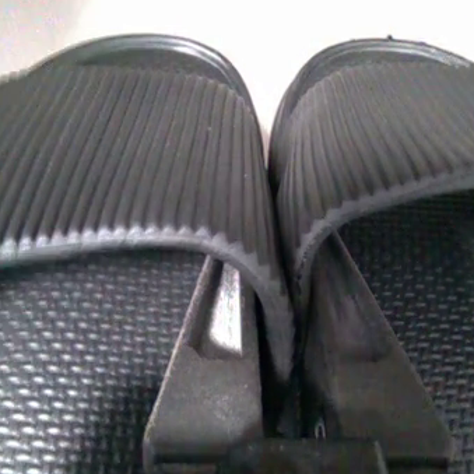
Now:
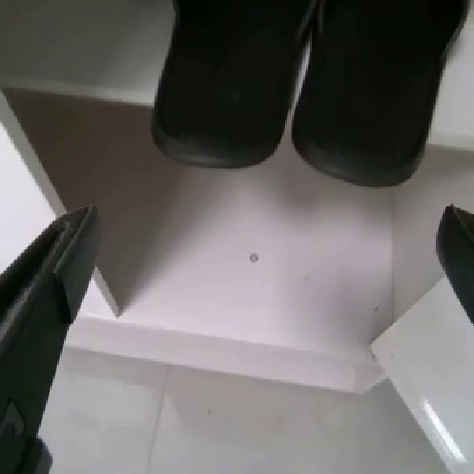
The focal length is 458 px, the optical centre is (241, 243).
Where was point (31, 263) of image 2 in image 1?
on the gripper
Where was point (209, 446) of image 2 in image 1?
out of view
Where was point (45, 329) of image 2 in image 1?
on the gripper
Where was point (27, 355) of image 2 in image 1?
on the gripper
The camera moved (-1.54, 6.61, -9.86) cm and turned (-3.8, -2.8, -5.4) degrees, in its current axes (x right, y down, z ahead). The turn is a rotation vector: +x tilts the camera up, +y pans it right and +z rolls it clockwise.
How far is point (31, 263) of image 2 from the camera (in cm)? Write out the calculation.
Match in image 1: it moves with the camera, so can't triangulate
Depth by eye ≈ 9.6 cm
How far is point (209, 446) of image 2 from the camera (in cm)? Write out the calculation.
Match in image 1: out of view, so can't triangulate
Depth by eye ≈ 46.5 cm
